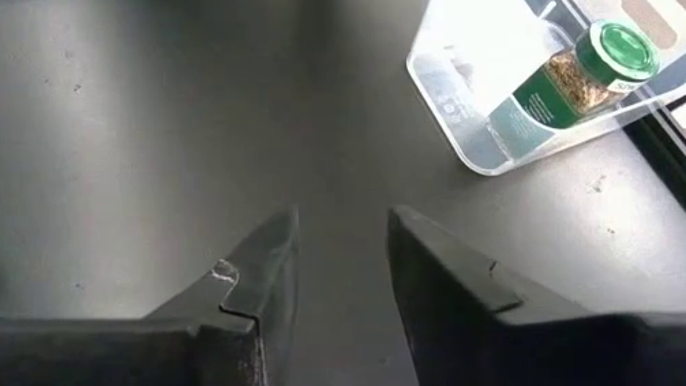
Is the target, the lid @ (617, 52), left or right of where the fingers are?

Right

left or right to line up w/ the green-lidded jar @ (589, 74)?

Right

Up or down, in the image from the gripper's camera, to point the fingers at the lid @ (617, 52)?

Up

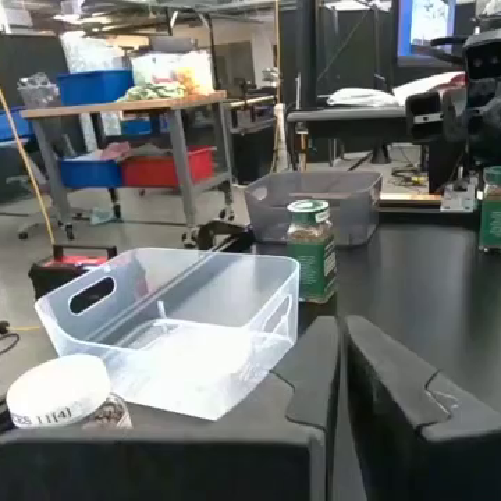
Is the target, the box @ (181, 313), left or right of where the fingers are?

Left

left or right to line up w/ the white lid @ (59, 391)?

Left

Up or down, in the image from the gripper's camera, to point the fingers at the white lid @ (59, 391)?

Down

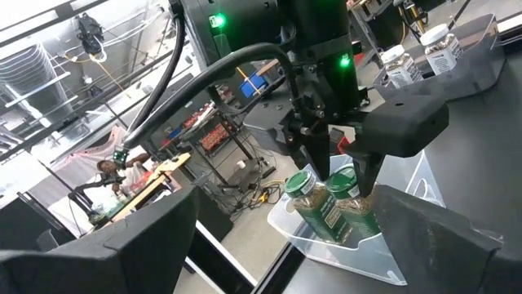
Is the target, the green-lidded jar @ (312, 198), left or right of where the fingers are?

Right

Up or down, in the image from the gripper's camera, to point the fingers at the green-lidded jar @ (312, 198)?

Down

